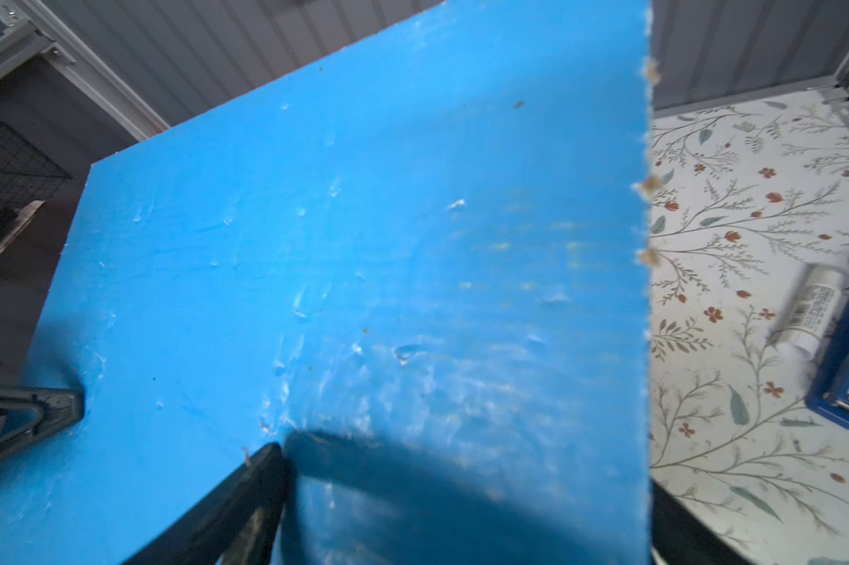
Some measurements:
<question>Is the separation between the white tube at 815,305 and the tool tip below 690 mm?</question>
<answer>Yes.</answer>
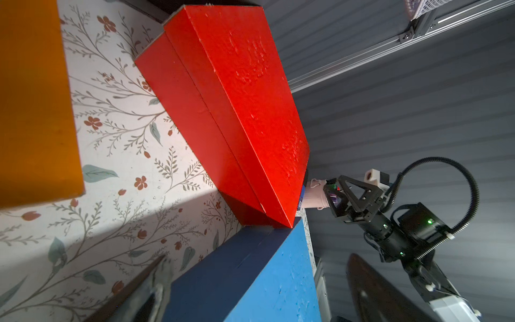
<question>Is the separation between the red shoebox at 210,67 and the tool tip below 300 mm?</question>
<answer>Yes.</answer>
